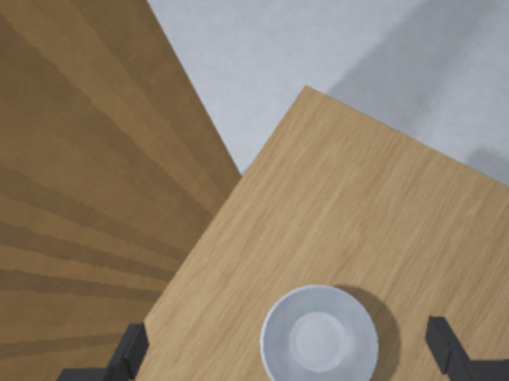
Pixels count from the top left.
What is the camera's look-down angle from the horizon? ~69 degrees
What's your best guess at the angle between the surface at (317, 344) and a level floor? ~0 degrees
